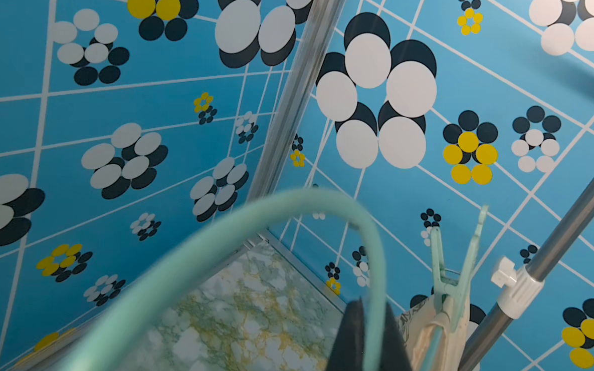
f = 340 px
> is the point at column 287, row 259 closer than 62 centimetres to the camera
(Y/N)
N
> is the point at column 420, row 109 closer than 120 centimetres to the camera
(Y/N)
Y
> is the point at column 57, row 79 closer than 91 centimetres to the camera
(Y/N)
Y
